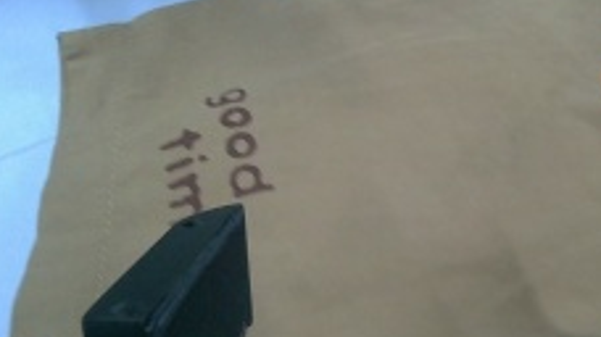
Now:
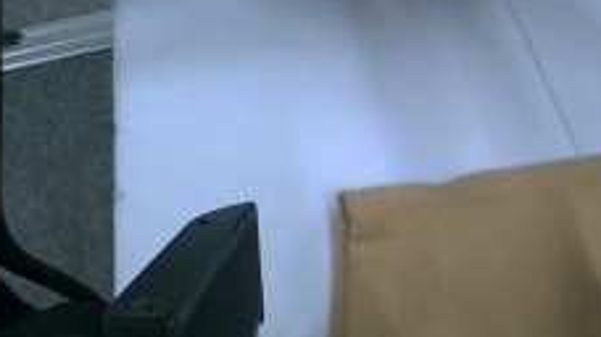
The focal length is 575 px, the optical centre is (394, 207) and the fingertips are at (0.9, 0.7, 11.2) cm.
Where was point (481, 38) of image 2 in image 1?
out of view
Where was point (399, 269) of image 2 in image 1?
[99, 74]
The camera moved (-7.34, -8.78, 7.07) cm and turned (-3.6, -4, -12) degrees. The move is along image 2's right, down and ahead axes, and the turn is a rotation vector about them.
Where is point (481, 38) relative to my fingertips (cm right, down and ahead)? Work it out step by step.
In image 1: out of view, so can't triangulate
Estimated depth ≈ 15.0 cm
Right of the camera = (x − centre x) × depth ÷ focal length = (481 − 394) × 15.0 ÷ 575 = 2.3 cm
Down from the camera = (y − centre y) × depth ÷ focal length = (38 − 207) × 15.0 ÷ 575 = -4.4 cm
From the fingertips = (right, down, depth) − fingertips = (2.3, -4.4, 15.0) − (0.9, 0.7, 11.2) = (1.4, -5.1, 3.8) cm
Between the fingers? no
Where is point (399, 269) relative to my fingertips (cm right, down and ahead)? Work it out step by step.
In image 1: (99, 74)
Lens distortion: small
Without the rotation = (99, 74) rotated by (3.6, 4, 12) degrees = (180, -14)
Shift in y = -14 − 269 = -283 px
Pixels from centre = -14 − 207 = -221 px
Depth = (focal length × move down − pixels from centre × move ahead) ÷ shift = (575 × (-8.78) − (-221) × 7.07) ÷ (-283) = (-5048.5 − (-1562.47)) ÷ (-283) = -3486.03 ÷ (-283) = 12.3 cm
Right of the camera = (x − centre x) × depth ÷ focal length = (399 − 394) × 12.3 ÷ 575 = 0.1 cm
Down from the camera = (y − centre y) × depth ÷ focal length = (269 − 207) × 12.3 ÷ 575 = 1.3 cm
From the fingertips = (right, down, depth) − fingertips = (0.1, 1.3, 12.3) − (0.9, 0.7, 11.2) = (-0.8, 0.6, 1.1) cm
Between the fingers? maybe
